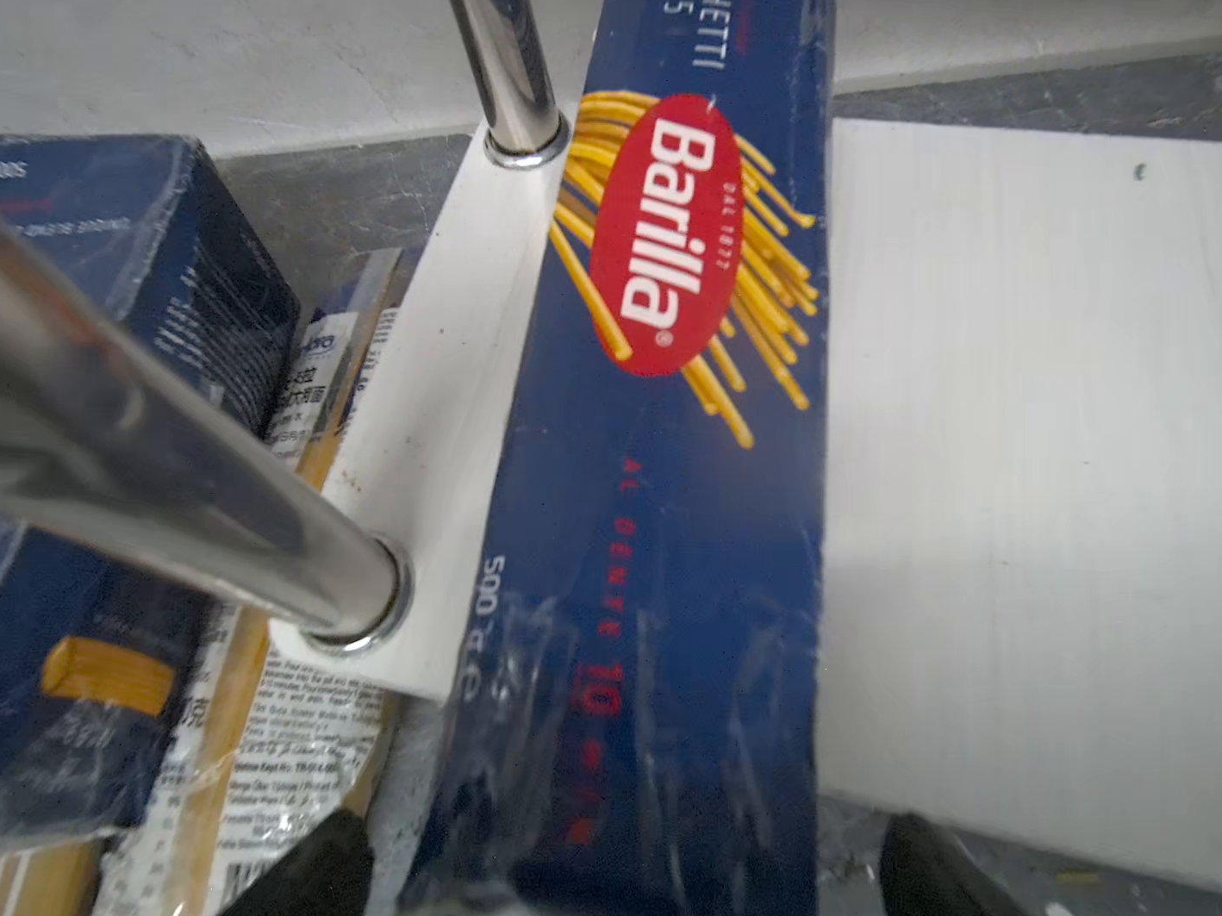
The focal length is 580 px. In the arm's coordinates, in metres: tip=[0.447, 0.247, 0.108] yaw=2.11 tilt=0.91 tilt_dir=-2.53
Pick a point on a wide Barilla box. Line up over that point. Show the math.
Wide Barilla box: pixel (11, 647)
Spot straight below the gripper: (621, 836)
Error right in the image ≈ -0.144 m
Error up in the image ≈ 0.036 m
Image right, in the arm's axes = (cos(yaw), sin(yaw)) = (cos(2.11), sin(2.11)) = (-0.513, 0.858)
Image up, in the arm's axes = (-sin(yaw), cos(yaw)) = (-0.858, -0.513)
Move = error right * image right + error up * image up = -0.144 * (-0.513, 0.858) + 0.036 * (-0.858, -0.513) = (0.043, -0.142) m
Goal = tip + move = (0.447, 0.247) + (0.043, -0.142) = (0.490, 0.105) m
Length of the move = sqrt(0.043^2 + (-0.142)^2) = 0.148 m
Lined up to begin with (within 0.02 m)? 0.148 >= 0.02, so no
